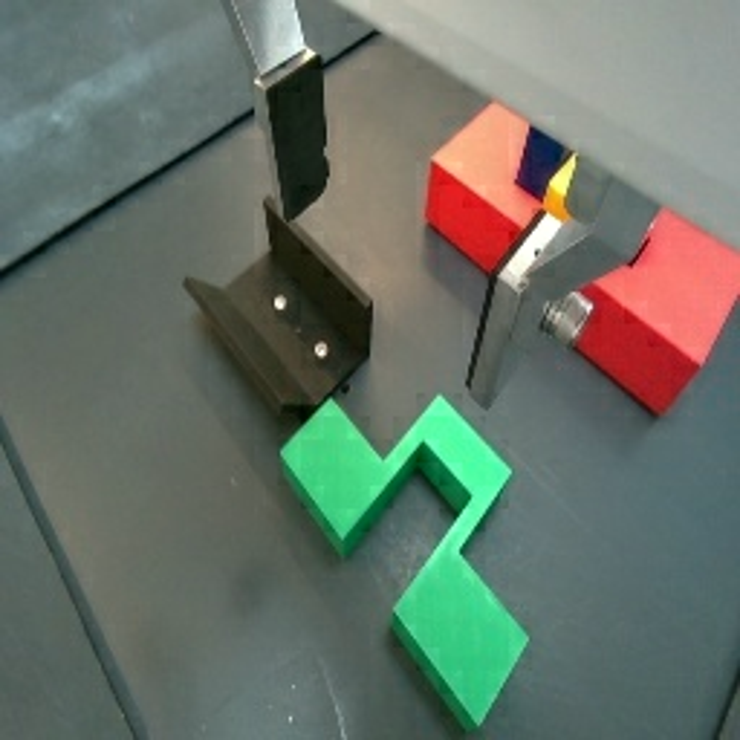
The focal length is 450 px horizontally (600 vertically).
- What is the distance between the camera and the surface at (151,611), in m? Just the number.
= 0.274
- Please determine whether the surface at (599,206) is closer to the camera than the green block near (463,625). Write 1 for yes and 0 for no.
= 1
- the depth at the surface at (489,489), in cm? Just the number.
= 27.8
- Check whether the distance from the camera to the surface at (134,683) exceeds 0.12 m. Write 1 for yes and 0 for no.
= 1
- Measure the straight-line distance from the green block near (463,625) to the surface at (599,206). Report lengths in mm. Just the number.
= 200
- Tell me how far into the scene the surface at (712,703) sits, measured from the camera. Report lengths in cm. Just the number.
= 25.5
